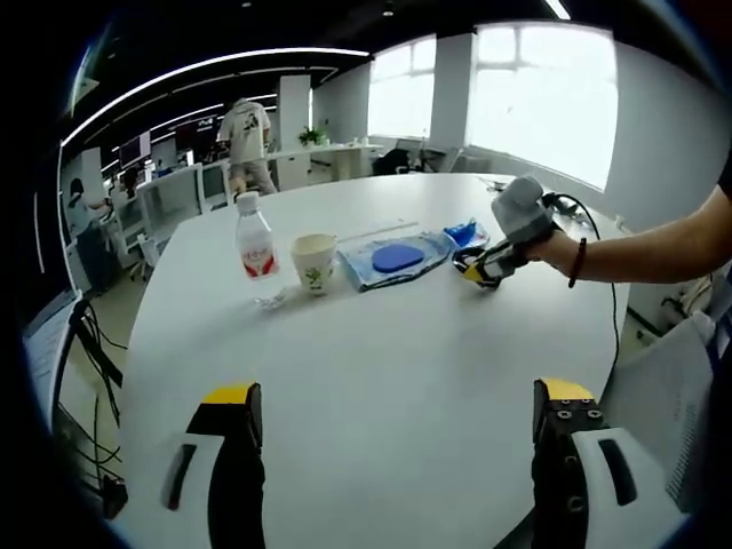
**Estimate, in the real 3D scene, the distance from the small blue pouch at [461, 232] to the large round white table at [378, 343].**
35 cm

**Along whichever side is longest, how long is the paper cup at [313, 261]?**
9 cm

**camera to the small blue pouch at [461, 232] distance pls**
54 cm

